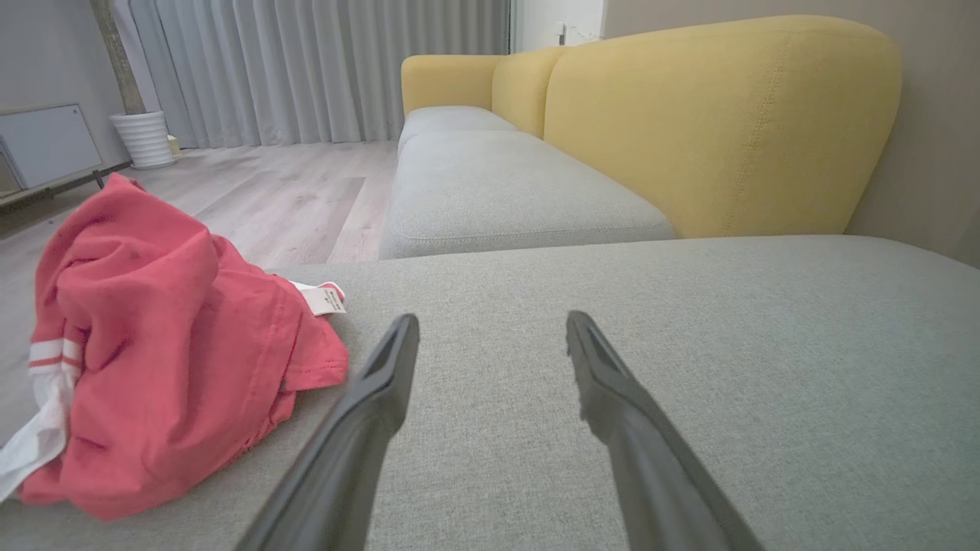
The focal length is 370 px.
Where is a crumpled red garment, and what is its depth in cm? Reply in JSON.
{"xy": [161, 360], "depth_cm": 18.3}
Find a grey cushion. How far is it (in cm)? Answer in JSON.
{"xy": [727, 328], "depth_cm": 32.1}
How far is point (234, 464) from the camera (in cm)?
21.9
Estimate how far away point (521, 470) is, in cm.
21.8
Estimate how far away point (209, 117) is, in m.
3.221
